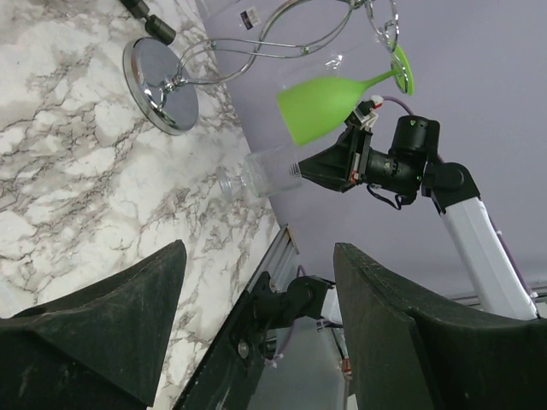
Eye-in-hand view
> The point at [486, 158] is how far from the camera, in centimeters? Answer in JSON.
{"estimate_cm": 69.3}
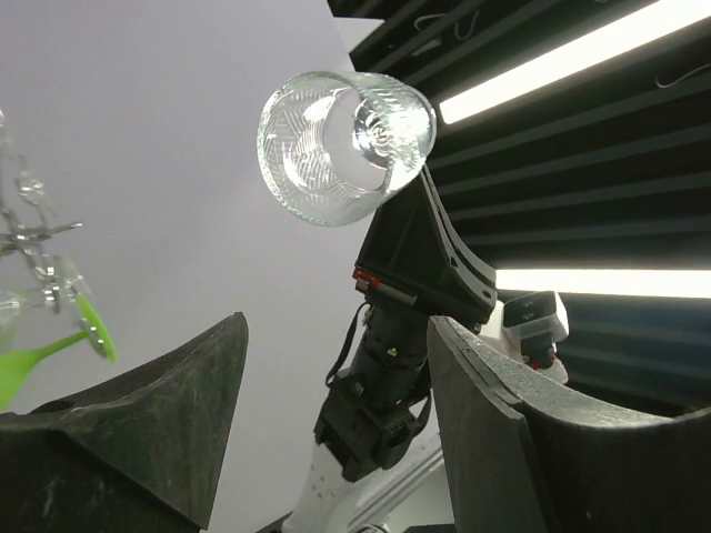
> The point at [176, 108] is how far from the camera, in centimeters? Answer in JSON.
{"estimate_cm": 70.9}
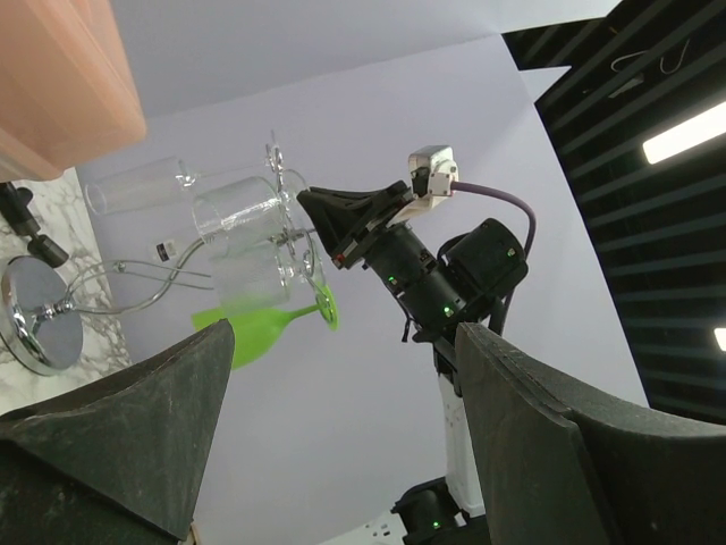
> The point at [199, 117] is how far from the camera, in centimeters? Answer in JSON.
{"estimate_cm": 88.9}
